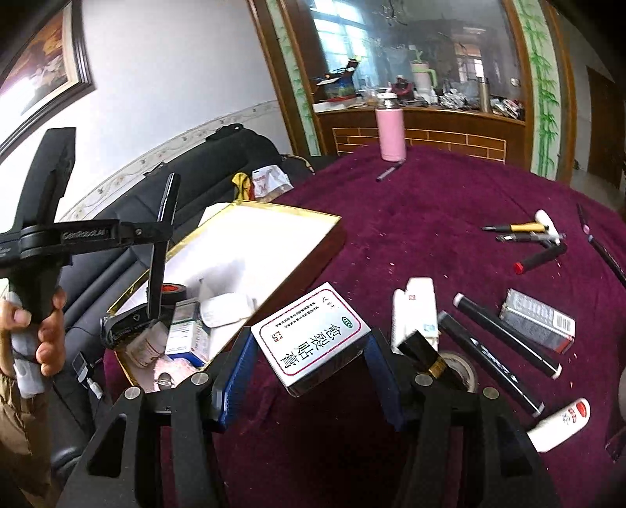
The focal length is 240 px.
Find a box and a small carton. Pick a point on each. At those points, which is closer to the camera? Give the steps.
Box: at (312, 337), depth: about 10.3 cm
Small carton: at (187, 337), depth: about 22.1 cm
Compare the depths: 10.3 < 22.1
Closer to the camera: box
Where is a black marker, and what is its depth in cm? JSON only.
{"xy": [479, 314], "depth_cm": 19.2}
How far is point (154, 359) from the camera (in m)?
0.239
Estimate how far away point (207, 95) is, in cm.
114.1
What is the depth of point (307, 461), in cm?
14.6
